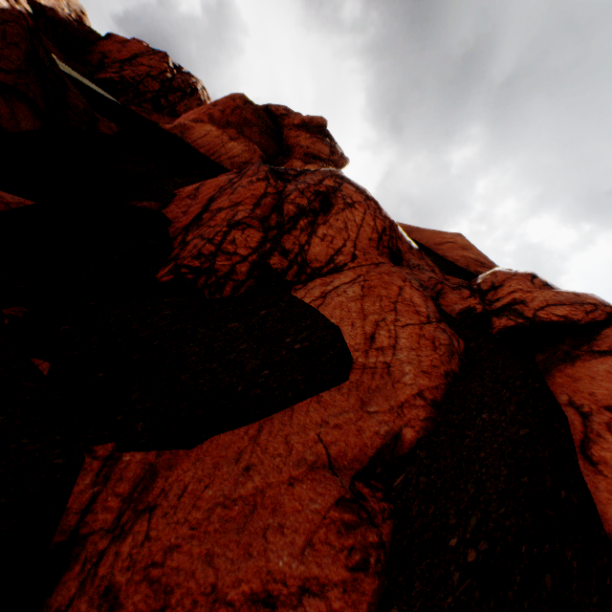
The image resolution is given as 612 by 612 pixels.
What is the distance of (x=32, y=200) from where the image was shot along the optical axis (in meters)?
6.16

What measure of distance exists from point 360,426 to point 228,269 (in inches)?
134

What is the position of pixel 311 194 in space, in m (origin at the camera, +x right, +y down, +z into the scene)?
(0.11, -2.42, 6.66)

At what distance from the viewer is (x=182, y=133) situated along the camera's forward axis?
1923 cm

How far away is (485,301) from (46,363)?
287 inches

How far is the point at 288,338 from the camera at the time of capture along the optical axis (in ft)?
15.5

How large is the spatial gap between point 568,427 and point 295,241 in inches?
207

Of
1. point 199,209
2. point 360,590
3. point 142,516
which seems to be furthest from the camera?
point 199,209

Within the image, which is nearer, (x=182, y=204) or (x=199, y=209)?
(x=199, y=209)

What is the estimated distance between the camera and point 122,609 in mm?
2316

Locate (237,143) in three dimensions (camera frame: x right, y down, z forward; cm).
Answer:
(-432, -1024, 1933)

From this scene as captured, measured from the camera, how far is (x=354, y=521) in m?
2.94

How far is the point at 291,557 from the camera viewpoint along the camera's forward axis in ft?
8.54

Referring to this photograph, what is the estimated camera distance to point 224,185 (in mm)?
7539

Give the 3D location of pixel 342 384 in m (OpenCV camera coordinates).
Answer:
(0.50, 1.08, 4.19)

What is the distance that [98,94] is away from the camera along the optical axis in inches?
750

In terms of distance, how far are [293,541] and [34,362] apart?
3.64m

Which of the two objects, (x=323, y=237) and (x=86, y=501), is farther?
(x=323, y=237)

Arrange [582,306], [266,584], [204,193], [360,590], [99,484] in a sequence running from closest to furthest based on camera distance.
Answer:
[266,584] < [360,590] < [99,484] < [582,306] < [204,193]

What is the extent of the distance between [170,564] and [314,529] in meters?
1.22

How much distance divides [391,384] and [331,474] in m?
1.46

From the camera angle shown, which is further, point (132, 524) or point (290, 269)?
point (290, 269)

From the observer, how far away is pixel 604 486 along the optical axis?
3.74m
